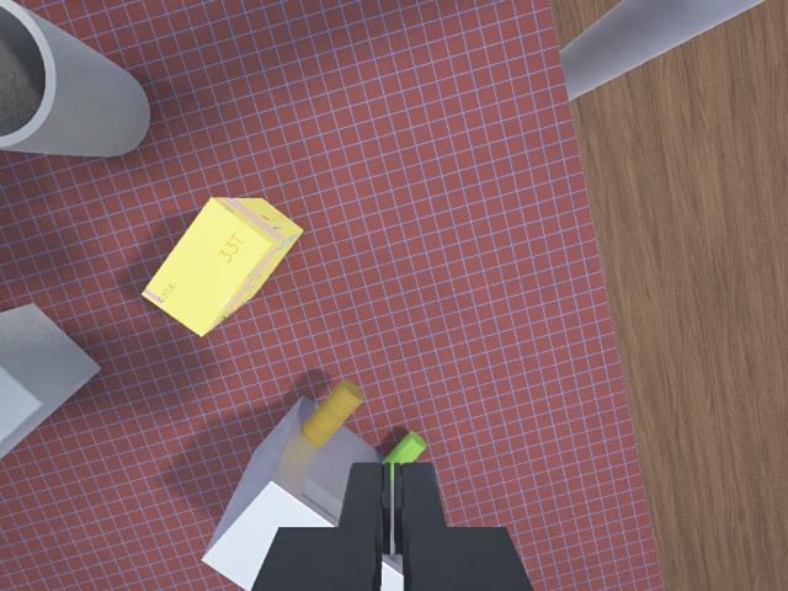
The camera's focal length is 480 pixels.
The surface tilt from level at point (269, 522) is 0 deg.
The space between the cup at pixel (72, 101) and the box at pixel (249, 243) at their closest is 8cm.
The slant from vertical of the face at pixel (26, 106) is 3 deg.
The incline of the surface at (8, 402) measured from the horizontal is 0 deg.
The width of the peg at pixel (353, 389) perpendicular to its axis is 2cm.
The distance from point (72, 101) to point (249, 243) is 10cm.
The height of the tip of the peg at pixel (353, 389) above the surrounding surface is 4cm.
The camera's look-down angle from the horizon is 79 deg.
